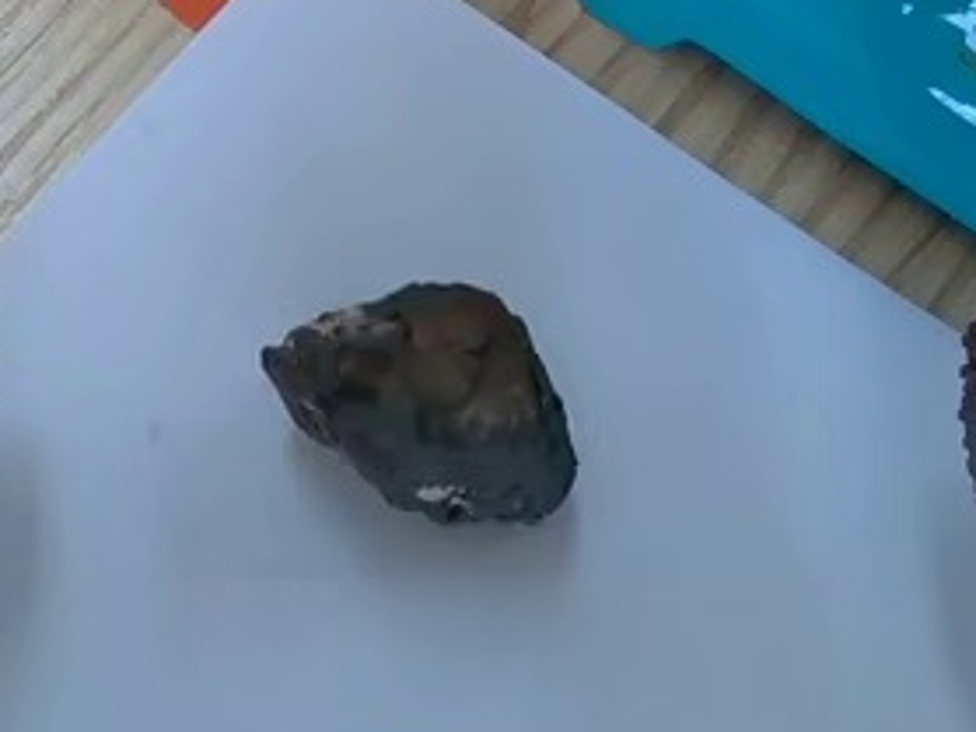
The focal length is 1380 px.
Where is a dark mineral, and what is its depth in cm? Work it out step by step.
Pixel: (421, 383)
Endpoints: (346, 457), (542, 364)
Span in the image = √((542 − 346)² + (457 − 364)²) = 217 px
Actual span ≈ 1.8 cm
Depth = focal length × actual span ÷ span in the image = 1380 × 1.8 ÷ 217 = 11.4 cm
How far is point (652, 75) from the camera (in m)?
0.148
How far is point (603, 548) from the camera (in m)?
0.128
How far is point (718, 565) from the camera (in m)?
0.128
